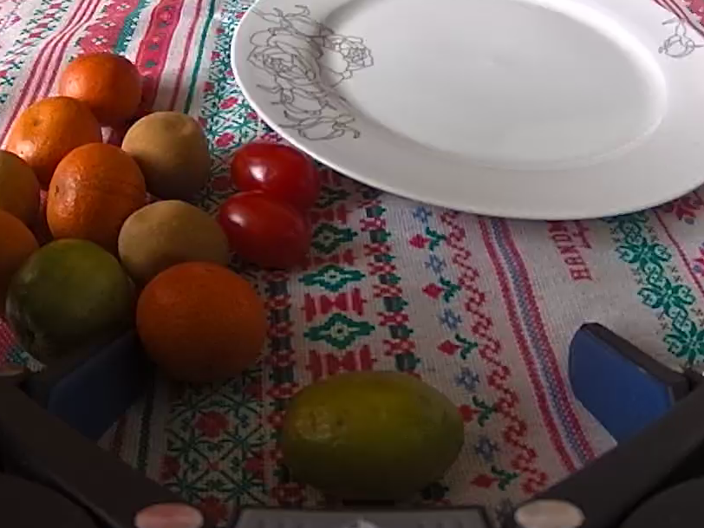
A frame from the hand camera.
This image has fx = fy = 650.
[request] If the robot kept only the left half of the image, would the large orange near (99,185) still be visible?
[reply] yes
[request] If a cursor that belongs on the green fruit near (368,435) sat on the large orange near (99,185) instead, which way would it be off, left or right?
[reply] left
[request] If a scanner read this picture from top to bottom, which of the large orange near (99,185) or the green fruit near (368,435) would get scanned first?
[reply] the large orange
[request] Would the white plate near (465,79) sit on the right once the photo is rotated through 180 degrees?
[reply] no
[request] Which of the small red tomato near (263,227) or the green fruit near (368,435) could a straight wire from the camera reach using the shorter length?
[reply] the green fruit
